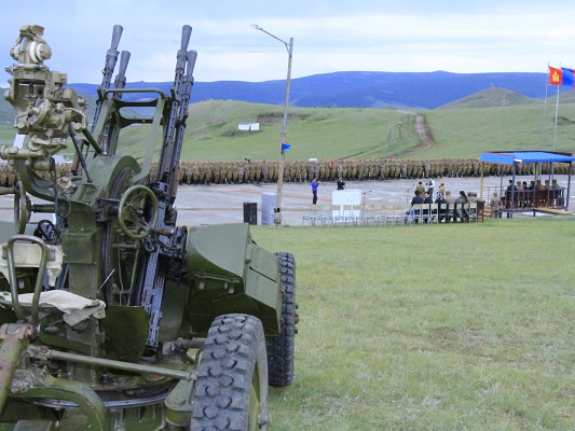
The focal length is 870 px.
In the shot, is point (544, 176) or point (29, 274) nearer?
point (29, 274)

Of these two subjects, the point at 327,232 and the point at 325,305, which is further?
the point at 327,232

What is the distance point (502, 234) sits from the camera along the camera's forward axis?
23617 millimetres

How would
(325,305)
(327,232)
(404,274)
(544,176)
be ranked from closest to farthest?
(325,305) → (404,274) → (327,232) → (544,176)

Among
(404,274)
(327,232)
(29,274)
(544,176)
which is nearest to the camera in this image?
(29,274)

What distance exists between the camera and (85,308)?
4.18 metres

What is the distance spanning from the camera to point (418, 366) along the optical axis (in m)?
7.88

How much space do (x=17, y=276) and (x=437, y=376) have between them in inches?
150

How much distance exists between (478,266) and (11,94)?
1263 centimetres

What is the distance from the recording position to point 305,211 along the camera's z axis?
34946mm

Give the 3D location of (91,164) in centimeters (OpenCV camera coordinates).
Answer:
(-116, -30, 515)

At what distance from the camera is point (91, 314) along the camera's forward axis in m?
4.21

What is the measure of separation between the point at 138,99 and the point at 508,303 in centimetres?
680

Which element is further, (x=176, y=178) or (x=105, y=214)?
(x=176, y=178)

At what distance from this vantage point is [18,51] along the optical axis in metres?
3.91

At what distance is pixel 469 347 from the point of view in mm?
8940

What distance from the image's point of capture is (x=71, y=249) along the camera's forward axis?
4.57m

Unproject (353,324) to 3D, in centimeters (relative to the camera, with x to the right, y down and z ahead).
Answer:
(75, 125, 994)

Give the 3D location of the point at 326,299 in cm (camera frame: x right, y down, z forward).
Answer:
(53, 113, 1184)

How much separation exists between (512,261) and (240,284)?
1198 cm

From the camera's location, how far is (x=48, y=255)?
3.99 metres

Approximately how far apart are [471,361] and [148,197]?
420 cm

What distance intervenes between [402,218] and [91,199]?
24895mm
